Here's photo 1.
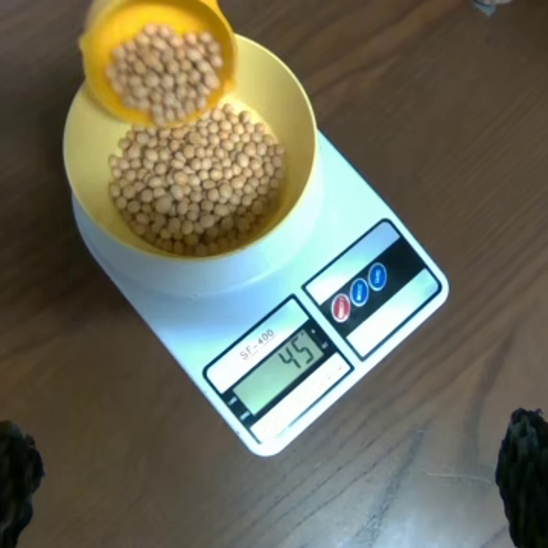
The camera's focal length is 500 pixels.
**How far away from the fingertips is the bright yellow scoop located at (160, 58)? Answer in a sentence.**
The Euclidean distance from the gripper fingertips to the bright yellow scoop located at (160, 58) is 21.0 centimeters.

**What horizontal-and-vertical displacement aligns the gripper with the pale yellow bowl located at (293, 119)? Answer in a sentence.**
The sideways and vertical offset from the gripper's axis to the pale yellow bowl located at (293, 119) is 1.2 centimeters to the right and 3.2 centimeters up.

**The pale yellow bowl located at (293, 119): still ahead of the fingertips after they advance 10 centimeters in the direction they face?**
Yes

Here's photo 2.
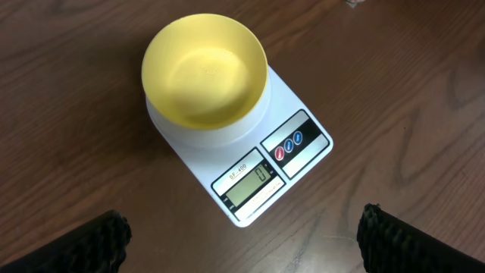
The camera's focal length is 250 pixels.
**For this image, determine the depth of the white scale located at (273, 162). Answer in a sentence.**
The z-distance from the camera to the white scale located at (273, 162) is 28.3 centimeters.

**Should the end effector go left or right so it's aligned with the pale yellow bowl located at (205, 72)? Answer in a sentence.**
From the hand's current position, the pale yellow bowl located at (205, 72) is to the left.

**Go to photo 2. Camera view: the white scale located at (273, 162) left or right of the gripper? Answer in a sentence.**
Horizontally, the white scale located at (273, 162) is offset from the gripper to the right.

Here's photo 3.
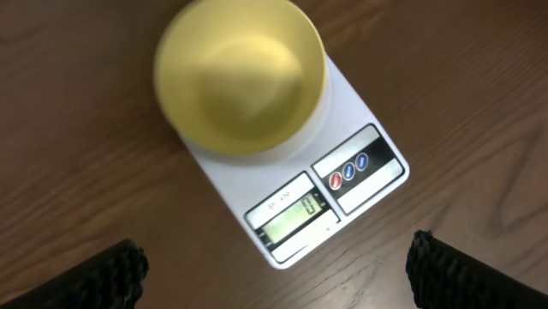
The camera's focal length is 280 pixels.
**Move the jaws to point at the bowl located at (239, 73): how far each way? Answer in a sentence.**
To center the bowl located at (239, 73) on the tool axis, the gripper moves 3.0 centimeters to the left and 3.1 centimeters up.

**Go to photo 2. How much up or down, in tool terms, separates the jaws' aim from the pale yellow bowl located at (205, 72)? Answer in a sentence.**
According to the wrist camera, the pale yellow bowl located at (205, 72) sits relative to the claw's center line at 1.5 centimeters up.

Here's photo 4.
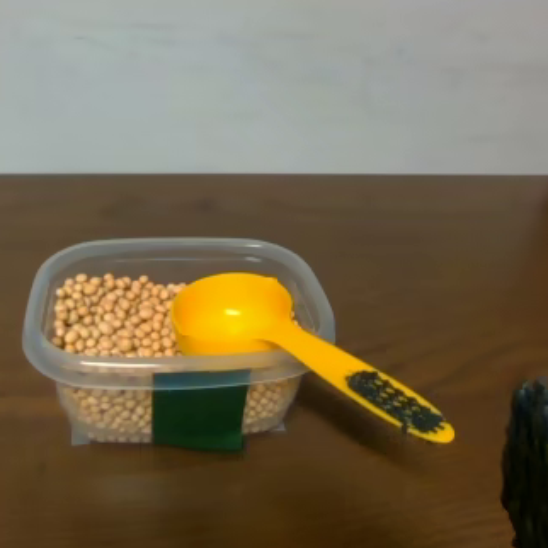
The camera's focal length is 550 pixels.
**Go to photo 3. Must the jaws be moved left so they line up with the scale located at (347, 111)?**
No

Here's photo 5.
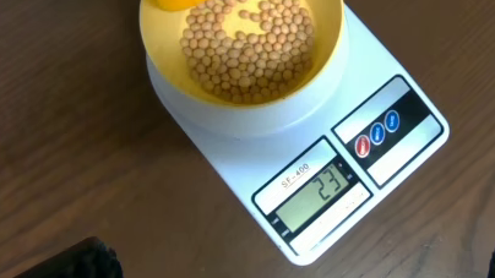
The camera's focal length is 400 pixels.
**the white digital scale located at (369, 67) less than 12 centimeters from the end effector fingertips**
No

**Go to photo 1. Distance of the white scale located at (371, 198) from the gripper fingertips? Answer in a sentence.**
The white scale located at (371, 198) is located 22.6 centimeters from the end effector's fingertips.

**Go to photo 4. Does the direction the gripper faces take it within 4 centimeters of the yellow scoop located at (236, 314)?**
No

